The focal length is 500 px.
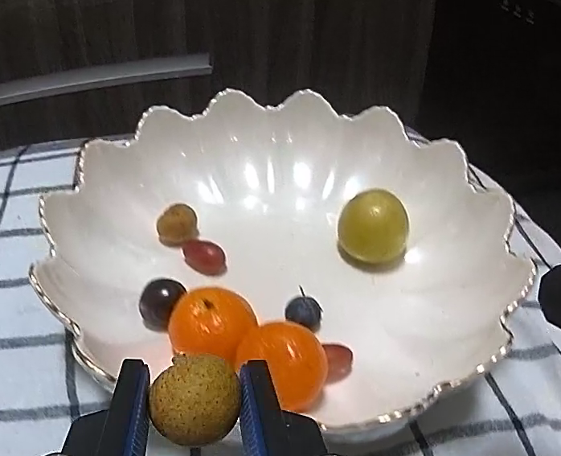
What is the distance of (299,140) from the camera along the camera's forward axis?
1.258ft

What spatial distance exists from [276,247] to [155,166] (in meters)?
0.105

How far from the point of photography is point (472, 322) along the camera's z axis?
0.258 m

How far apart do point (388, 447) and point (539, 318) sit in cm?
14.5

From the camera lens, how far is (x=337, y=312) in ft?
0.974

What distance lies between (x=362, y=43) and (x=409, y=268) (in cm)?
64.1

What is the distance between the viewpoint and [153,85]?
2.529 ft

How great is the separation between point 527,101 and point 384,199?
0.489 meters

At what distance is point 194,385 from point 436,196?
27.2cm

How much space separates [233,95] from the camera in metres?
0.378

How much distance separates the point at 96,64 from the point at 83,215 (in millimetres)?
524

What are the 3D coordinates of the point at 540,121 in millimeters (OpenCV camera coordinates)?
(384, -155, 639)

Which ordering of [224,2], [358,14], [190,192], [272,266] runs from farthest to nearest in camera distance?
[358,14] > [224,2] > [190,192] > [272,266]

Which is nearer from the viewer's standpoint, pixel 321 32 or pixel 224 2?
pixel 224 2

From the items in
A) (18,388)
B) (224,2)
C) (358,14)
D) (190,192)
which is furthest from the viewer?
(358,14)

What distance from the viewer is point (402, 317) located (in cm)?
29.4

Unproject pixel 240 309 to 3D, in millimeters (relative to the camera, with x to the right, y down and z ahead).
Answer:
(-20, 42, 251)

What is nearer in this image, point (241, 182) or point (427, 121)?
point (241, 182)

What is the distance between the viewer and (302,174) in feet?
1.250

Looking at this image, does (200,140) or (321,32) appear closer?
(200,140)

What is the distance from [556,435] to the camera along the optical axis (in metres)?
0.235

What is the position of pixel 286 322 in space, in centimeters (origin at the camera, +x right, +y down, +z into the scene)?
(0.3, 4.5, 23.3)

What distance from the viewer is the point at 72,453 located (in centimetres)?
7.6
